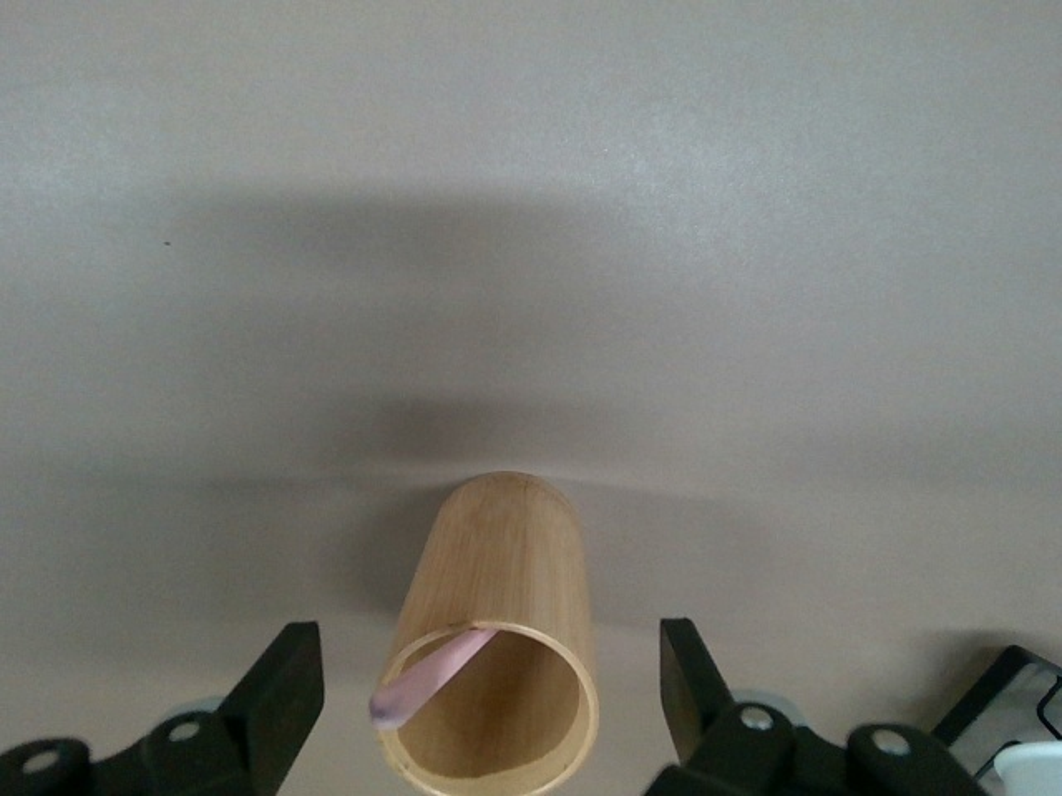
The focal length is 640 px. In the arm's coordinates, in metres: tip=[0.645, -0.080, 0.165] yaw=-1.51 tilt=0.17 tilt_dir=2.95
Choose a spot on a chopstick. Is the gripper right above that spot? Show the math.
Chopstick: pixel (435, 674)
Going straight down, the gripper lands at: (523, 428)
Gap right in the image ≈ -0.025 m
Gap up in the image ≈ -0.045 m
Image right, in the arm's axes = (cos(yaw), sin(yaw)) = (cos(-1.51), sin(-1.51)) = (0.061, -0.998)
Image up, in the arm's axes = (-sin(yaw), cos(yaw)) = (0.998, 0.061)
Move = gap right × image right + gap up × image up = -0.025 × (0.061, -0.998) + (-0.045) × (0.998, 0.061) = (-0.046, 0.022) m
New position = tip + move = (0.645, -0.080) + (-0.046, 0.022) = (0.599, -0.058) m
Length of the move = √((-0.046)² + 0.022²) = 0.051 m
Lined up (within 0.02 m)? 0.051 ≥ 0.02, so no
